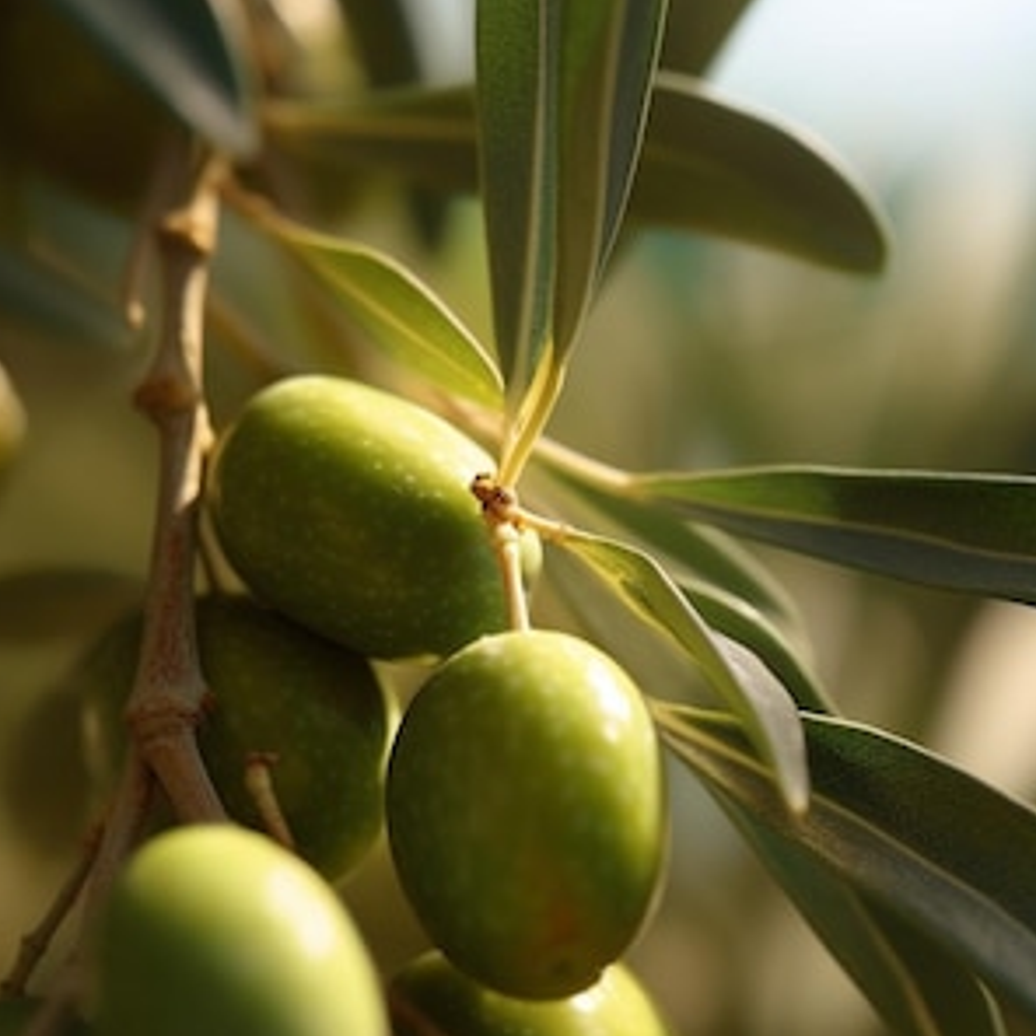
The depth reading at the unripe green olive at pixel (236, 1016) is 0.199 m.
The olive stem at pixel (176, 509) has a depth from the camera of 0.249 m.
